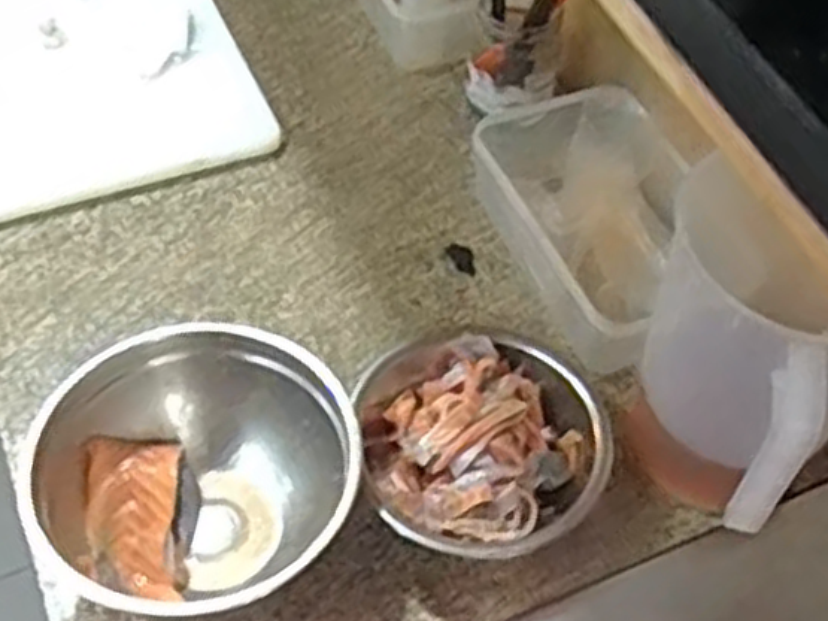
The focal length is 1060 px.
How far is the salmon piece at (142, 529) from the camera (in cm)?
74.2
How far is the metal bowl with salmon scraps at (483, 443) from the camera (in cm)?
77.9
